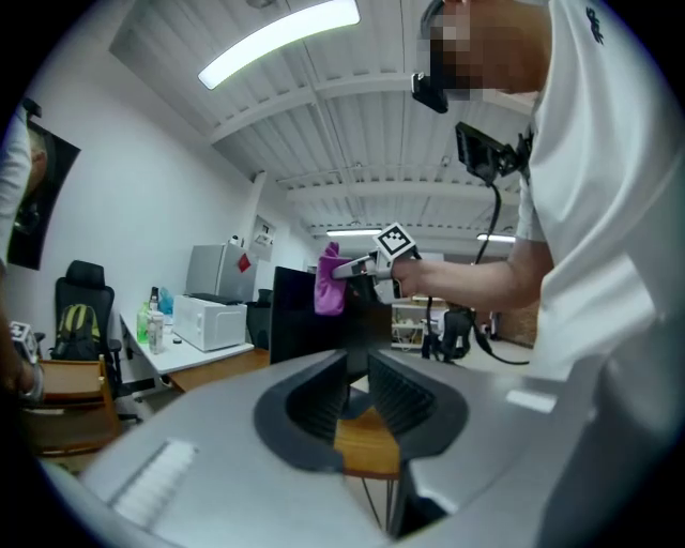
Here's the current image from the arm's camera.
- Tell me the distance from the viewpoint to the spot at (x=260, y=186). Answer in cm.
- 195.3 cm.
- Distance between the cloth at (x=328, y=282) and the spot at (x=226, y=322) please
Answer in cm.
- 75.7 cm.
- What depth does the camera see the spot at (x=286, y=272) at, in cm?
- 34.1 cm.
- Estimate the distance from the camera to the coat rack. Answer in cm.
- This image doesn't seem to have a coat rack in it.
- Is a monitor in the frame?
- Yes.
